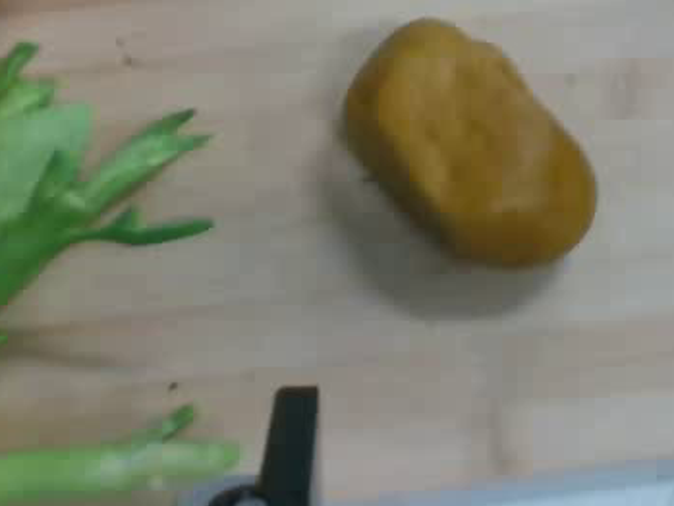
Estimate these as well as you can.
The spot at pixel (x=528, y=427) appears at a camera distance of 38.0 cm.
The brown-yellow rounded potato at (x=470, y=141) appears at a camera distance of 36.3 cm.
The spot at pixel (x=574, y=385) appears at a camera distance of 38.4 cm.
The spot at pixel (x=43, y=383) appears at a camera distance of 39.1 cm.
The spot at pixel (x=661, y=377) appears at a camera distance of 38.4 cm.
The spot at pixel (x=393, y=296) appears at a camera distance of 39.5 cm.
